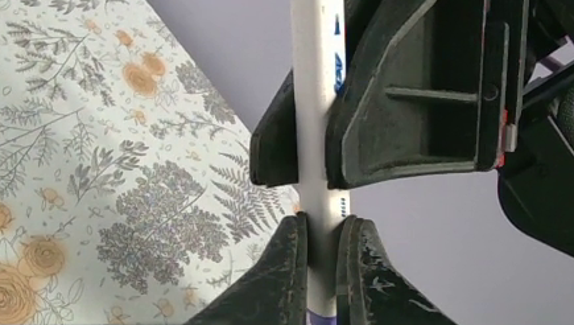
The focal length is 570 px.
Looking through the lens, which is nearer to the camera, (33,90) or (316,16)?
(316,16)

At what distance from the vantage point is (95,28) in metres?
0.58

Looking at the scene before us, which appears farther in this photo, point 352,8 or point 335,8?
point 352,8

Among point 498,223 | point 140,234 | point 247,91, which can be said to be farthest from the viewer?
point 247,91

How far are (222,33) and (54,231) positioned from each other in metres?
0.35

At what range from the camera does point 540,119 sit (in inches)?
9.55

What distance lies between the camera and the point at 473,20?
17.8cm

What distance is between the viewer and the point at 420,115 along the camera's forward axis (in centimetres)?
17.5

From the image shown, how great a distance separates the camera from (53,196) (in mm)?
428

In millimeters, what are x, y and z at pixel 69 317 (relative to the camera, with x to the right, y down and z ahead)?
(-140, 100, 381)

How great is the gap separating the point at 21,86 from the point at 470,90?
39.3 cm

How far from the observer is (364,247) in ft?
0.38

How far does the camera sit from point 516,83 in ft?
0.61

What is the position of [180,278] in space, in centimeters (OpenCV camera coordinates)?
(-8.5, 9.4, 47.2)

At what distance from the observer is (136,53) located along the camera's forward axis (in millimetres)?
604

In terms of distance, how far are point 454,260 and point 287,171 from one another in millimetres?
582

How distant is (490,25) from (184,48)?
1.863 ft

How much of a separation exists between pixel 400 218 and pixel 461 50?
516 mm

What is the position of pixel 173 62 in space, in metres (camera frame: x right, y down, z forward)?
(-0.125, -0.112, 0.650)

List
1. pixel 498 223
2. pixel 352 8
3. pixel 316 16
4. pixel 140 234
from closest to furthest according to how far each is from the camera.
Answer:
pixel 316 16 < pixel 352 8 < pixel 140 234 < pixel 498 223

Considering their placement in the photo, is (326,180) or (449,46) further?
(449,46)

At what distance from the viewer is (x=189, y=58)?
677mm

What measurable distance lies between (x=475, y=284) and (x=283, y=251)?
0.62 metres
